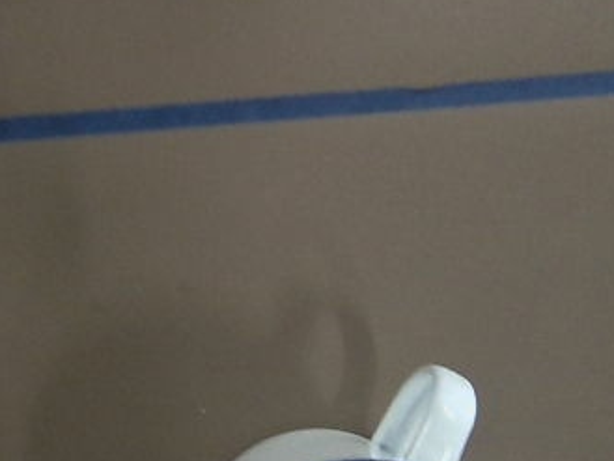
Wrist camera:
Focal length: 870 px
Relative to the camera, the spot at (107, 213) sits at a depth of 33.2cm.
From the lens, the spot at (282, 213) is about 33.9cm away.
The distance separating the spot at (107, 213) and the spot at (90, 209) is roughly 0.7cm.
